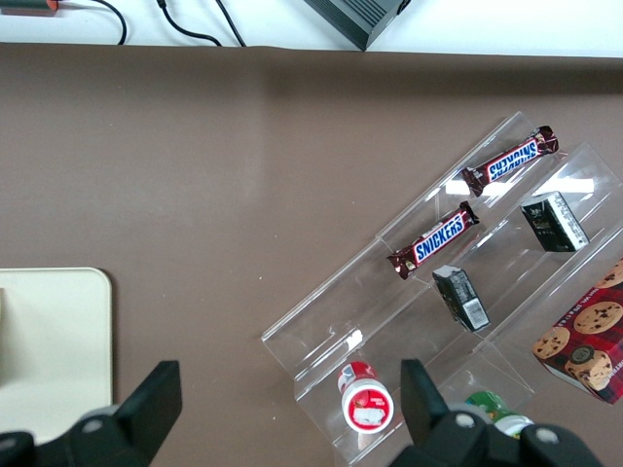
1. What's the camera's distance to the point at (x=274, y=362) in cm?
Around 58.6 centimetres.
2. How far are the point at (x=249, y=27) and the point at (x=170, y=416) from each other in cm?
Close to 59.8 centimetres.
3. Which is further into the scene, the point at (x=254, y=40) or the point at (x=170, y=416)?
The point at (x=254, y=40), it's more distant.
